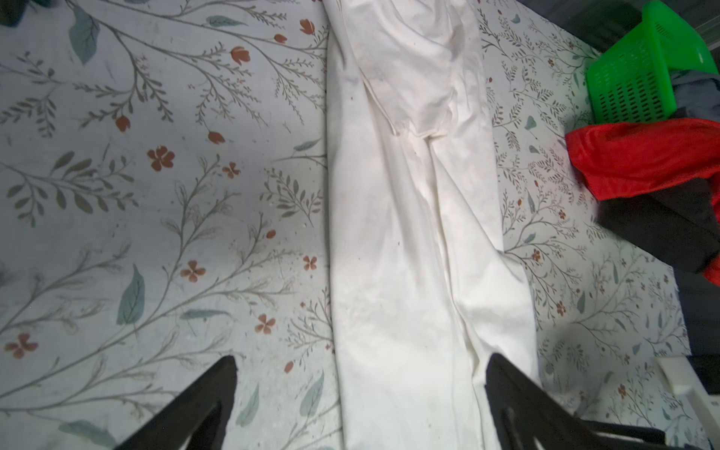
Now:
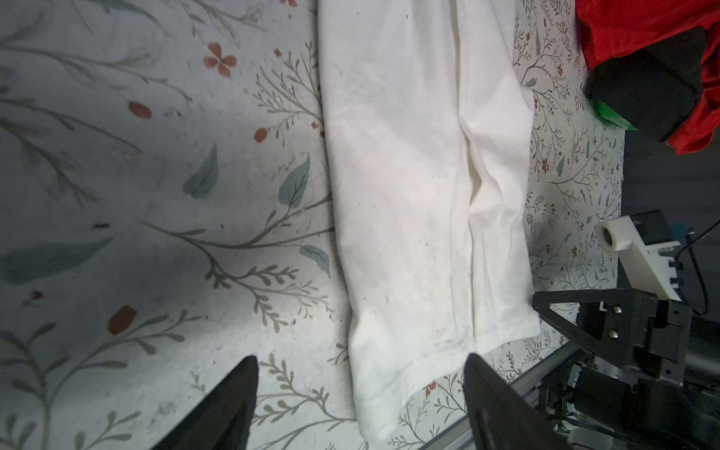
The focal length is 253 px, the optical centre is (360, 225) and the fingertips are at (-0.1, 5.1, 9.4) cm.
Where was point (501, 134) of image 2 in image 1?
[499, 303]
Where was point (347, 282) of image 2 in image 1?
out of view
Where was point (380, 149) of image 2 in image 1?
[380, 354]
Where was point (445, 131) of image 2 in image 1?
[437, 324]
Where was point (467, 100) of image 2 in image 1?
[459, 285]
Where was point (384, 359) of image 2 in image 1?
out of view
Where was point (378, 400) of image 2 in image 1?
out of view
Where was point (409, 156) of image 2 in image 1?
[406, 353]
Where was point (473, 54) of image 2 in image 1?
[460, 249]
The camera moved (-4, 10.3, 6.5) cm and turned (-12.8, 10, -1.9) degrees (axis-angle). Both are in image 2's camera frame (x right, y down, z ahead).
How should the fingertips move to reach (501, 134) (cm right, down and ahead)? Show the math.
Same point in image 1: (499, 303)
Lens distortion: small, but non-square pixels can throw off triangulation
Depth: about 24.1 cm
Right of the camera: about 13.4 cm
Down from the camera: about -8.1 cm
Offset = (right, down, depth) - fingertips = (13.4, -8.1, 24.1) - (-0.1, 5.1, 9.4) = (13.5, -13.2, 14.7) cm
If I closed now, would that point be between the fingertips? no
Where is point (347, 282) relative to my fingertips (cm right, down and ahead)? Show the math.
Same point in image 1: out of view, so can't triangulate
Depth: about 16.2 cm
Right of the camera: about -0.8 cm
Down from the camera: about 3.4 cm
Offset = (right, down, depth) - fingertips = (-0.8, 3.4, 16.2) - (-0.1, 5.1, 9.4) = (-0.7, -1.7, 6.8) cm
If I closed now, would that point be between the fingertips? no
